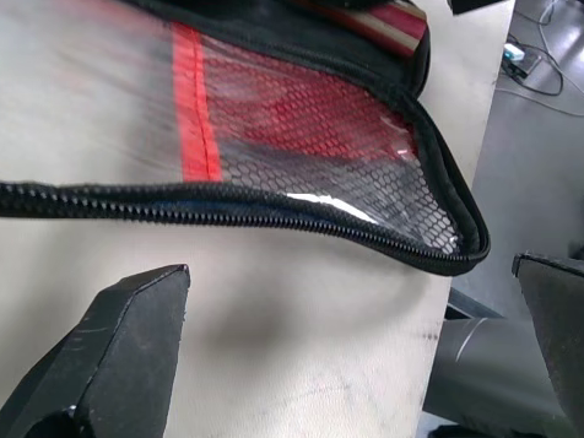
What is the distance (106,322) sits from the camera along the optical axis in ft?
0.23

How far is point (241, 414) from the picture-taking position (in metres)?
0.14

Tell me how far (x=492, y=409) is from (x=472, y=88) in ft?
0.87

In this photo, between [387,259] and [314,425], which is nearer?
[314,425]

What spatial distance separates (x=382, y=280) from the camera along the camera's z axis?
18.6cm

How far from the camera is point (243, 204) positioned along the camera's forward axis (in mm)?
106

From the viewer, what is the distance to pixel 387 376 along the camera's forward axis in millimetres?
166

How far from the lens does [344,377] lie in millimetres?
160

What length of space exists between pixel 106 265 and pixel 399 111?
148mm

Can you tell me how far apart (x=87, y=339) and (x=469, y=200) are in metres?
0.17

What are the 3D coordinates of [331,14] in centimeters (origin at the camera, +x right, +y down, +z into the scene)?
(2.1, -10.6, 24.7)

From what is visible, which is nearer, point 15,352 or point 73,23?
point 15,352

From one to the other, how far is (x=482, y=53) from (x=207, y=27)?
186 millimetres

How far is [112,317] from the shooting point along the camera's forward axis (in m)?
0.07

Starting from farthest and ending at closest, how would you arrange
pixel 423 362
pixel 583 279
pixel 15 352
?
pixel 423 362 → pixel 15 352 → pixel 583 279

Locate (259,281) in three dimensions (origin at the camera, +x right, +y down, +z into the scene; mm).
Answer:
(-11, 22, 169)

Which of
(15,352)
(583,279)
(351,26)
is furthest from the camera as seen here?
(351,26)

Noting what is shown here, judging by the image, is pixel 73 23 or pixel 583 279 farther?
pixel 73 23

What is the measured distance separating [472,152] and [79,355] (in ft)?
0.74

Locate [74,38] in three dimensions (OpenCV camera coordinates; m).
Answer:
(-0.089, -0.074, 0.196)

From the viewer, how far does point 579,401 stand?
80 mm

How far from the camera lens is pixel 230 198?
10.4 cm
